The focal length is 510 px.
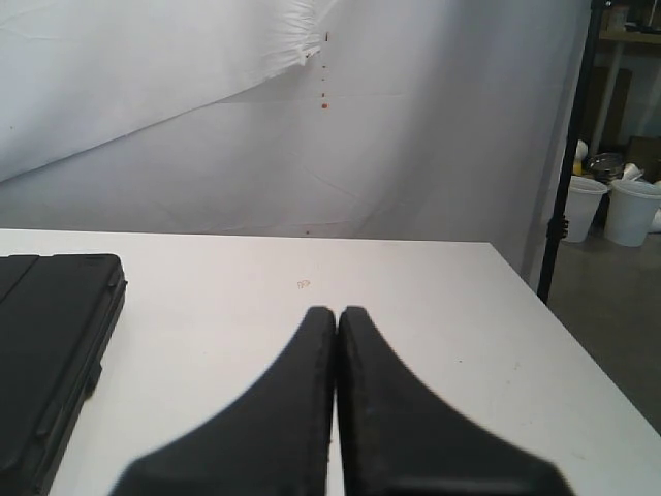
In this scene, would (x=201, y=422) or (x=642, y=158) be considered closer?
(x=201, y=422)

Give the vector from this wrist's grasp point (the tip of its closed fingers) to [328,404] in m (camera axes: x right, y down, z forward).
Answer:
(-0.002, -0.005, -0.037)

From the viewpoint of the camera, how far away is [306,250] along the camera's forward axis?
68.4 centimetres

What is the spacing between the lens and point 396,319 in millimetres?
544

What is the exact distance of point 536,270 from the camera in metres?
1.104

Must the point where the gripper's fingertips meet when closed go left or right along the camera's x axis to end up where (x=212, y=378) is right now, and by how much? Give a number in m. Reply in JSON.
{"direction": "left", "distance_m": 0.102}

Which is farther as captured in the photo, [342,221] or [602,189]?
[602,189]

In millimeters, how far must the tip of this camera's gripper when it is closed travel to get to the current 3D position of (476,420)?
341

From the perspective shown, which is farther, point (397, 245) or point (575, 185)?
point (575, 185)

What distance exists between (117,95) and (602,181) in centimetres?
297.7

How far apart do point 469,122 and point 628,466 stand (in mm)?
698

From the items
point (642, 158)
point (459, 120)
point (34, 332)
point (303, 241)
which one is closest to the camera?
point (34, 332)

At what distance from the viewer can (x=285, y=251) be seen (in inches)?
26.62

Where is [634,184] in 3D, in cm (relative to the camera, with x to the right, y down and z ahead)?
(170.2, -23.5, 286.9)

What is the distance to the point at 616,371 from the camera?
1.713 m

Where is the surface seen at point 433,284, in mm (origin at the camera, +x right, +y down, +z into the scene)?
(127, 71, 623)

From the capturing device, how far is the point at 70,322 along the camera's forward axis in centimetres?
39.6

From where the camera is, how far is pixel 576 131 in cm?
95.8

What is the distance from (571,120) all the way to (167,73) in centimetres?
73.6

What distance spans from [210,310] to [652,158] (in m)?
3.699

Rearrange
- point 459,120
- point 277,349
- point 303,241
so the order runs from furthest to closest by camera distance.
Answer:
1. point 459,120
2. point 303,241
3. point 277,349

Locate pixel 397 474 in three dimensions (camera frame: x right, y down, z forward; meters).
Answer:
(0.007, 0.026, 0.053)

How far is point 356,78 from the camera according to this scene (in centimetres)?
92.1

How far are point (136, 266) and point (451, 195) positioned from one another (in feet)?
2.092

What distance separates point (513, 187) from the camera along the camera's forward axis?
3.365ft

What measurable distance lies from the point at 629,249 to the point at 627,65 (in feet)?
4.918

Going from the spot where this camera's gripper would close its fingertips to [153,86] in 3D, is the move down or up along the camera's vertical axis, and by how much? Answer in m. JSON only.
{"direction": "up", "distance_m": 0.275}
